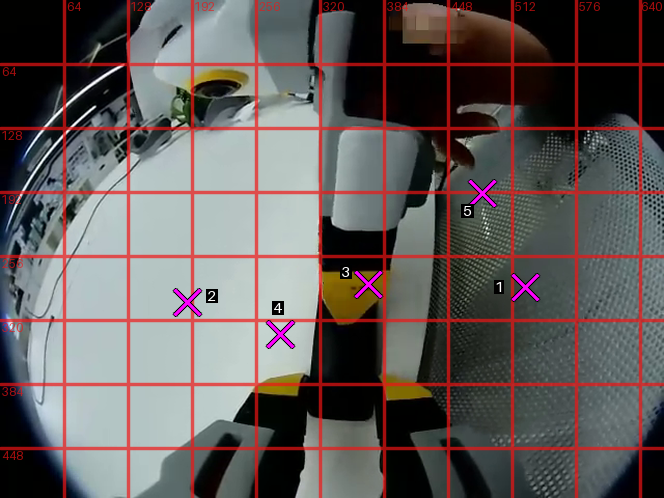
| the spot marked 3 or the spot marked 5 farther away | spot marked 5 |
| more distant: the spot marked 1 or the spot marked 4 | spot marked 4 |
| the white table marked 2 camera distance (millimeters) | 150 |
